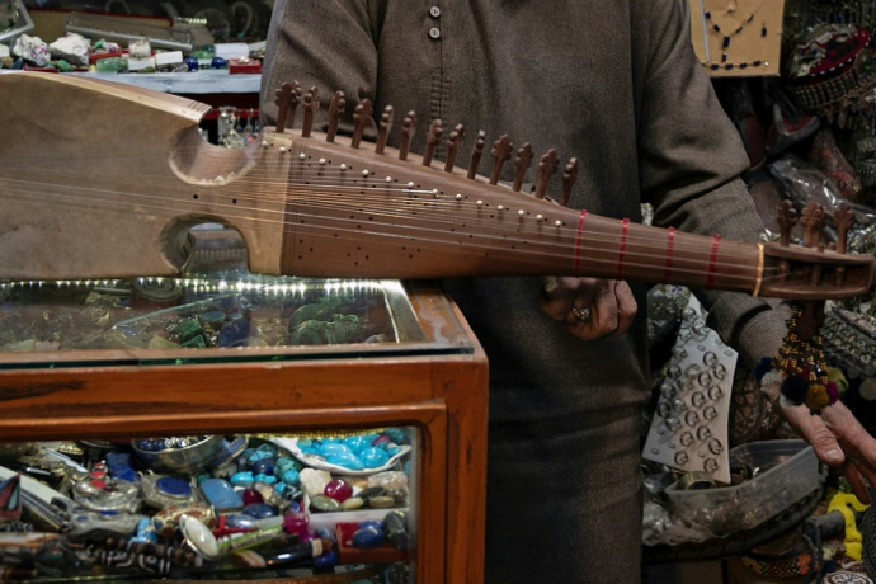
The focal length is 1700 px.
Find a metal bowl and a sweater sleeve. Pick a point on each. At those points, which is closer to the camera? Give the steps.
Metal bowl: pixel (180, 456), depth ≈ 144.3 cm
Sweater sleeve: pixel (693, 150), depth ≈ 172.8 cm
Comparison: 144.3 < 172.8
Closer: metal bowl
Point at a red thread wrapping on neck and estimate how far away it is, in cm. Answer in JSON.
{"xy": [579, 243], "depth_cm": 145.5}
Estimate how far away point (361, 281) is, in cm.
149.2
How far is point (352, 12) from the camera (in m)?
1.671
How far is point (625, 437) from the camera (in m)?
1.794
